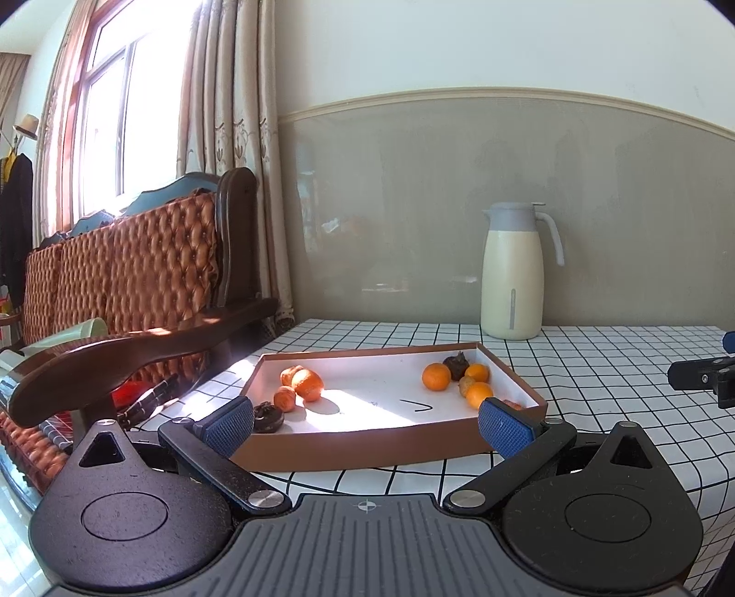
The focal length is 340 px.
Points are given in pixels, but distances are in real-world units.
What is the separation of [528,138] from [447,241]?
1.045 ft

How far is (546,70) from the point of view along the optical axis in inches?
23.14

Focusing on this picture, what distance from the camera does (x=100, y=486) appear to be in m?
0.05

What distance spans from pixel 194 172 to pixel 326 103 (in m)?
0.40

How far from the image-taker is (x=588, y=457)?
3.11 inches

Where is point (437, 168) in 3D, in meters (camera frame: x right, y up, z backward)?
(0.160, 0.342, -0.728)

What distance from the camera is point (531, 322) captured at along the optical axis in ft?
2.04

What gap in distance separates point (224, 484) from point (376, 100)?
86.9 centimetres

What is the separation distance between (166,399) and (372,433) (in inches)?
22.80

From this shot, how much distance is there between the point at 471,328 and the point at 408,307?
0.17 metres

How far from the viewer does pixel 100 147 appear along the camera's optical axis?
1229 millimetres

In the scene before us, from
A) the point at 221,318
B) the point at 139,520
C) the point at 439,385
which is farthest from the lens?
the point at 221,318

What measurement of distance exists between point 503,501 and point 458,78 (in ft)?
2.89

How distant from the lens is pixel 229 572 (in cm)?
3.9

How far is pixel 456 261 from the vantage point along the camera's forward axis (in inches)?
30.19

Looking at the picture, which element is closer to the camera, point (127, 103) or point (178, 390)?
point (178, 390)

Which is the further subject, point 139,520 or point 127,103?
point 127,103

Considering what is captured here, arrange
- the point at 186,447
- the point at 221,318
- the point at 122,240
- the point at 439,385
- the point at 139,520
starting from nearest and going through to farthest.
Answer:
1. the point at 139,520
2. the point at 186,447
3. the point at 439,385
4. the point at 221,318
5. the point at 122,240

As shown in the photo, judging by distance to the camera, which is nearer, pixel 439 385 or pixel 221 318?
pixel 439 385

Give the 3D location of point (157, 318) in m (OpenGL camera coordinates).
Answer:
(-0.527, -0.004, -0.752)

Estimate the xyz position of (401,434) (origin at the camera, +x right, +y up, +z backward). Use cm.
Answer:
(3.1, -10.6, -30.0)

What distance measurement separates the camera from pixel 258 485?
0.07 meters

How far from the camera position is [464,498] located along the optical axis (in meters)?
0.06
